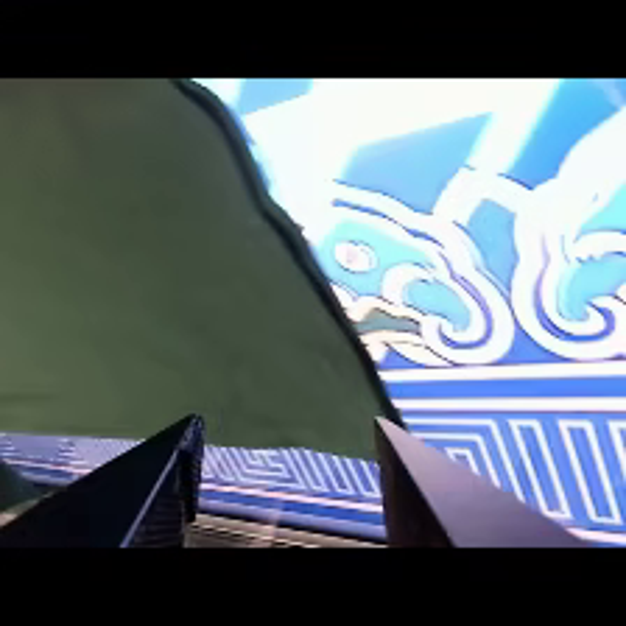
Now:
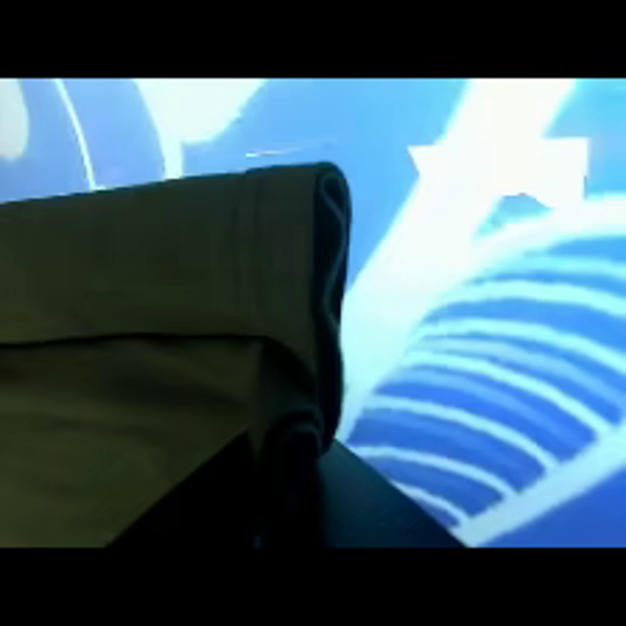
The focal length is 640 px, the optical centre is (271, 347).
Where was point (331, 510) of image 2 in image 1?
on the gripper
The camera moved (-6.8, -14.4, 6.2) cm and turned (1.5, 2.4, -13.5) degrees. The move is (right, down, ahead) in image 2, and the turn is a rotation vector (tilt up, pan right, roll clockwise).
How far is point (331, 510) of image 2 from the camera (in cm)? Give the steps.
In image 1: it moves with the camera, so can't triangulate
Estimated depth ≈ 10.8 cm
